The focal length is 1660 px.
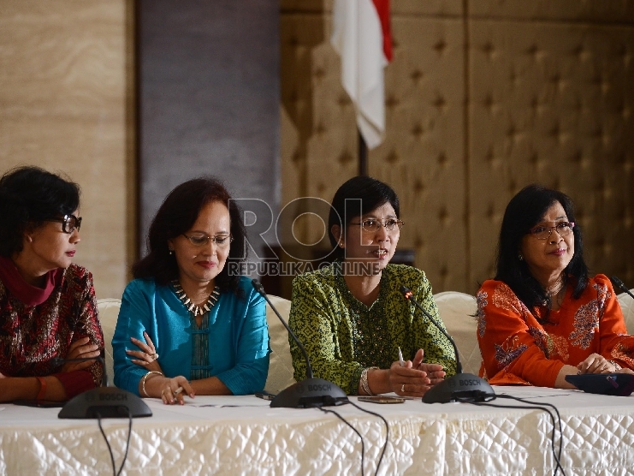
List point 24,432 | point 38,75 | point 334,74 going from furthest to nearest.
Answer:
point 334,74 → point 38,75 → point 24,432

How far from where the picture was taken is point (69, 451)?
2.85 m

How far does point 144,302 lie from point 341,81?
455 cm

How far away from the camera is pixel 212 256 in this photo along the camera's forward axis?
4.38 m

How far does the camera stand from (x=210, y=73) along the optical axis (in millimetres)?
8090

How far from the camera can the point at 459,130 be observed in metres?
9.70

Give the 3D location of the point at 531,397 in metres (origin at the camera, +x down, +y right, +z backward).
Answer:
(0.36, 0.49, -3.77)

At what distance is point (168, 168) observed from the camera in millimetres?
7948

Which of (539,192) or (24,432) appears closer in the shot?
(24,432)

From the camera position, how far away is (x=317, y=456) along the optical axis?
3.08 metres

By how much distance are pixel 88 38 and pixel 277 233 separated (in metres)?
1.55

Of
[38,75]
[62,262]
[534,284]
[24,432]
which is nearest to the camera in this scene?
[24,432]

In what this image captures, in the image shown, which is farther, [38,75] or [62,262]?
[38,75]

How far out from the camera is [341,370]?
427cm

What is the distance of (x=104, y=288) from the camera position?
8001 mm

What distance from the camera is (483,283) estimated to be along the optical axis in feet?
16.7

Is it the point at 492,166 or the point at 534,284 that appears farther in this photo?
the point at 492,166

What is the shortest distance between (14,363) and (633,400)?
1.49 meters

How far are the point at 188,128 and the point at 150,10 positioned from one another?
1.95ft

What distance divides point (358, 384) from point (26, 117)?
4036 mm

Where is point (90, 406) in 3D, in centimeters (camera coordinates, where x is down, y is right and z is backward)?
(31, -42, -304)

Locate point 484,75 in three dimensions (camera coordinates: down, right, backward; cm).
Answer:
(-95, 98, -973)

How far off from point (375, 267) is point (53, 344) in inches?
39.0
